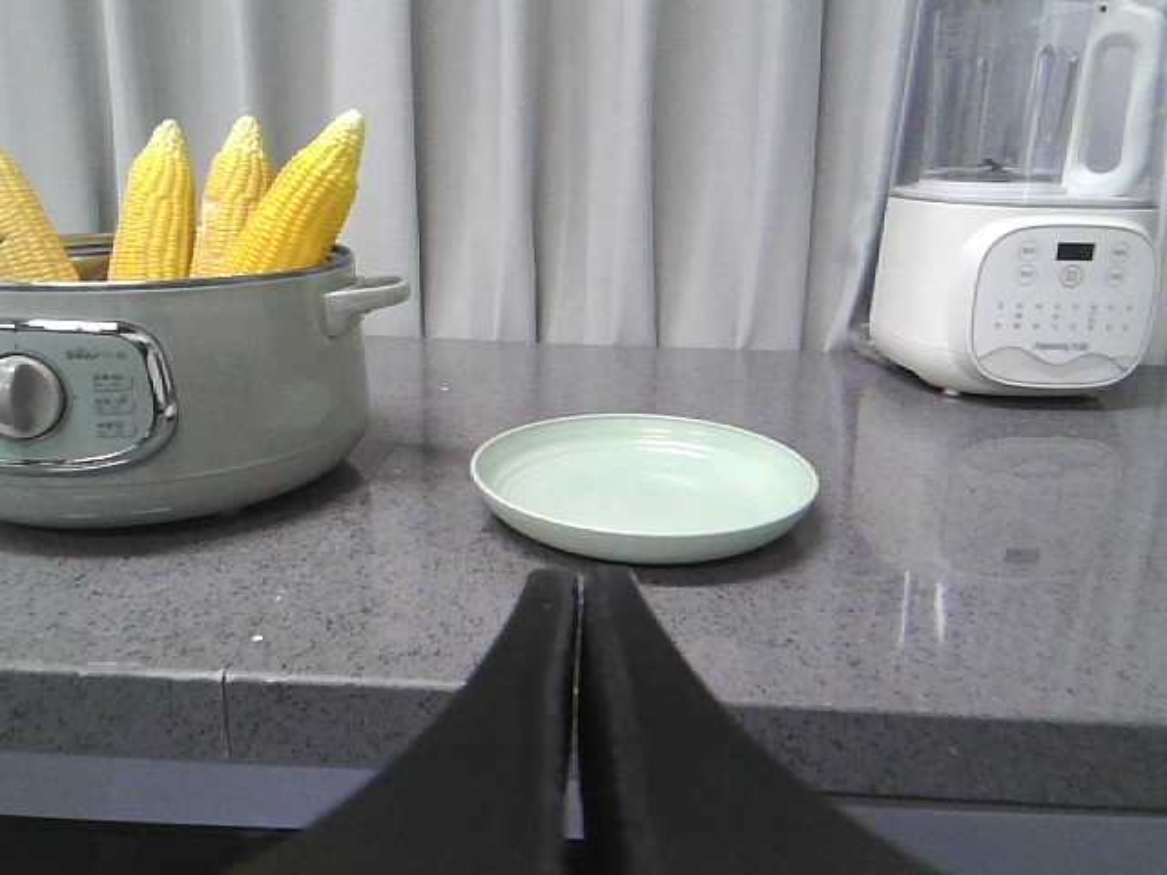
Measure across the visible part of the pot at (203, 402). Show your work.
Real span ≈ 12.1 cm
Edges: (190, 279), (216, 511)
Span in the image = √((216 - 190)² + (511 - 279)²) = 233 px
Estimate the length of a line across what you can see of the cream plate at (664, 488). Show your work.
Real span ≈ 18.6 cm
Edges: (480, 488), (817, 488)
Span in the image = 817 - 480 = 337 px
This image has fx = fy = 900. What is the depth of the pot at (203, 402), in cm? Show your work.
Distance from the camera = focal length × real span / span in the image = 900 × 12.1 / 233 = 46.7 cm
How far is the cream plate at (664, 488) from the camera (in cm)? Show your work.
Distance from the camera = focal length × real span / span in the image = 900 × 18.6 / 337 = 49.7 cm
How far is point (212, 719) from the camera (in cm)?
36.4
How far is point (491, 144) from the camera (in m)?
0.917
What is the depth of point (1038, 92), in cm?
75.8
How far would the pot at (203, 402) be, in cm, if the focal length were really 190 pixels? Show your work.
Distance from the camera = focal length × real span / span in the image = 190 × 12.1 / 233 = 9.9 cm
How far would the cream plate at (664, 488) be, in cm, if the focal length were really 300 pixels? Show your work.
Distance from the camera = focal length × real span / span in the image = 300 × 18.6 / 337 = 16.6 cm
